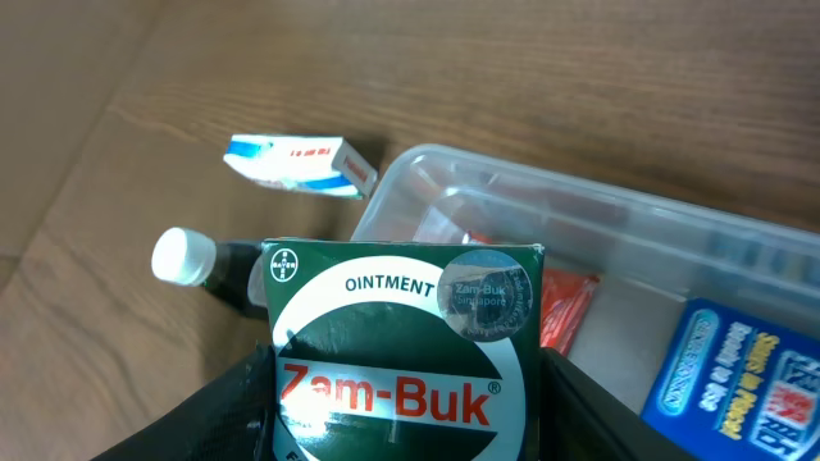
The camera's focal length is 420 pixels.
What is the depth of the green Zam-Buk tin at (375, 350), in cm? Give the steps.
Actual size: about 5.3 cm
Opposite edges: (274, 350), (537, 350)
Size in the image = 537 - 274 = 263 px
Distance = focal length * actual size / size in the image = 420 * 5.3 / 263 = 8.5 cm
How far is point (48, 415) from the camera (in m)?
0.45
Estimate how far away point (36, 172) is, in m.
0.60
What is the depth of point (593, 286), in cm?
21.7
